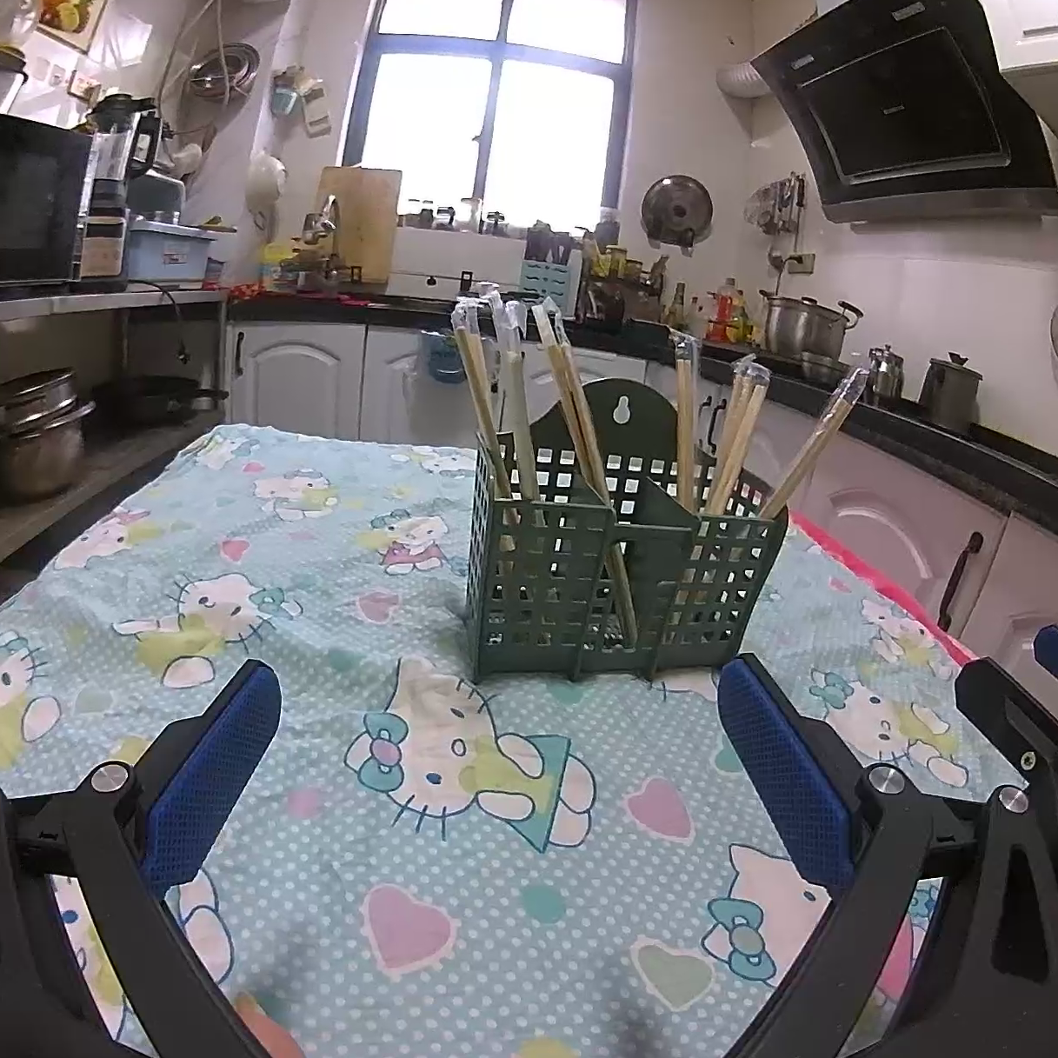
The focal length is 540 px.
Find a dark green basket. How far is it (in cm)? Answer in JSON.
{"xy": [543, 613], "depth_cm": 28.0}
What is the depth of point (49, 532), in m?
0.741
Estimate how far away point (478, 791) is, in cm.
21.2
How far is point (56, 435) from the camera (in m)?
0.673
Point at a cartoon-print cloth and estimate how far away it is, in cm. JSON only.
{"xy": [447, 872], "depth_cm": 17.1}
